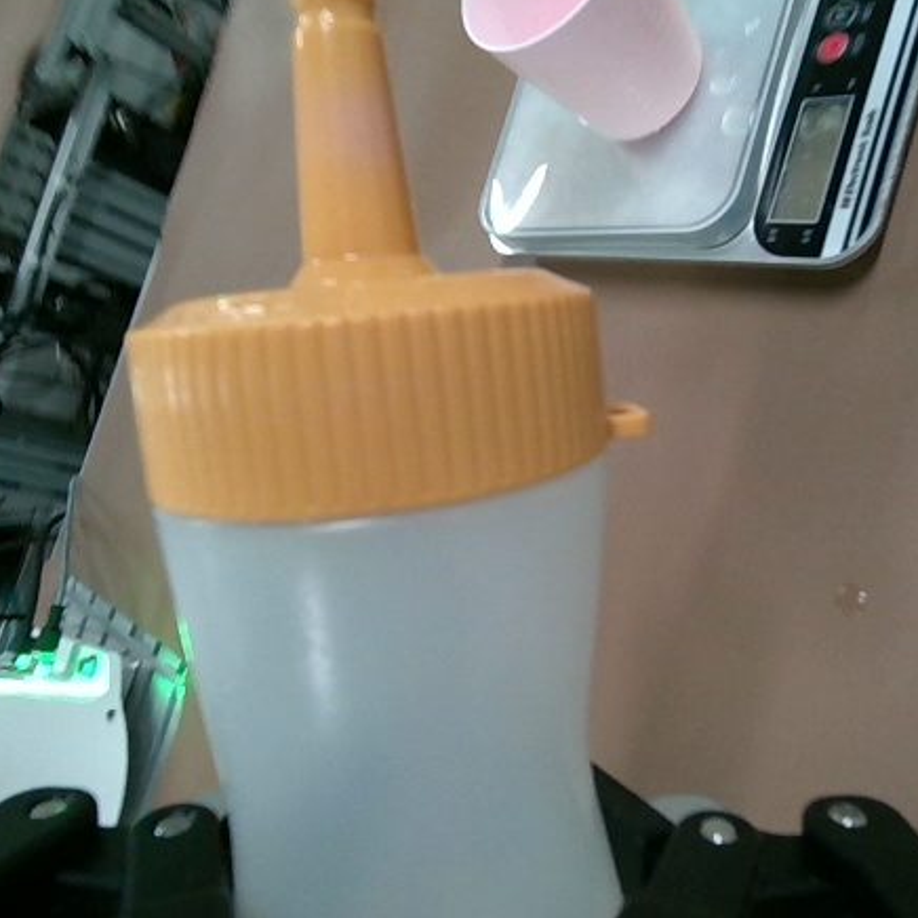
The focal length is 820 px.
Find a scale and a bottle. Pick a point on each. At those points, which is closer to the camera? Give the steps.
Scale: at (771, 173), depth ≈ 33.9 cm
Bottle: at (375, 436), depth ≈ 8.0 cm
Depths: 8.0 < 33.9
Closer: bottle
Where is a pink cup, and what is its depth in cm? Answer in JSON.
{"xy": [586, 17], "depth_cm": 28.9}
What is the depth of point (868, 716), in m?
0.283
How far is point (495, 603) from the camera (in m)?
0.091
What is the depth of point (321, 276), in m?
0.088
